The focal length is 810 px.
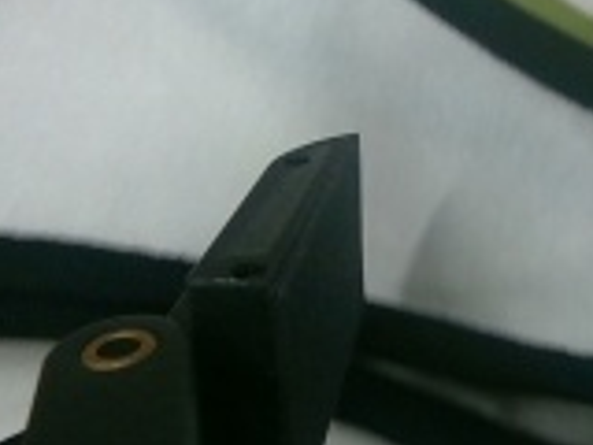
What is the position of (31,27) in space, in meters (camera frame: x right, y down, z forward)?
(-0.045, -0.034, 0.150)

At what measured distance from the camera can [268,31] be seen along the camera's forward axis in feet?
0.453

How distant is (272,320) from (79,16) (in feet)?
0.316

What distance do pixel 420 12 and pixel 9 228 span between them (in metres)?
0.074

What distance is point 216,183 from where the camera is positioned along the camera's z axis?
0.438ft

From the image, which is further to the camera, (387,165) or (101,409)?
(387,165)

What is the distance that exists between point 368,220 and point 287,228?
0.148 feet

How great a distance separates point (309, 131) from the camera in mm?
130

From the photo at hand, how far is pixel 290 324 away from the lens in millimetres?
74

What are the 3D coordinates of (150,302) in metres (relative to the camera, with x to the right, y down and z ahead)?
(-0.018, 0.010, 0.115)

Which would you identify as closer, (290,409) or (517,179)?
(290,409)

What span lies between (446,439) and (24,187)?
0.079 m

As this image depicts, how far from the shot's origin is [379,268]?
11.9 centimetres

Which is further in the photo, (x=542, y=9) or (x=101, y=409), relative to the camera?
(x=542, y=9)

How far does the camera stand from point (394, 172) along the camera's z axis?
123 mm

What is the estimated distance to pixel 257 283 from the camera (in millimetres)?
70

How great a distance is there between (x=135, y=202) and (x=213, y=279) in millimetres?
68

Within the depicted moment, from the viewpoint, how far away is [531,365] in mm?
107

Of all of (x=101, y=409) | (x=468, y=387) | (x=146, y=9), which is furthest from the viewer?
(x=146, y=9)

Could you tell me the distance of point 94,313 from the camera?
0.126 meters

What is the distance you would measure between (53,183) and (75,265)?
0.020 m

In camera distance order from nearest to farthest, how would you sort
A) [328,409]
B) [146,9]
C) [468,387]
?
[328,409] < [468,387] < [146,9]

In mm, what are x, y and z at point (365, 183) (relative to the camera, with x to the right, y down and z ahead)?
(11, -6, 124)
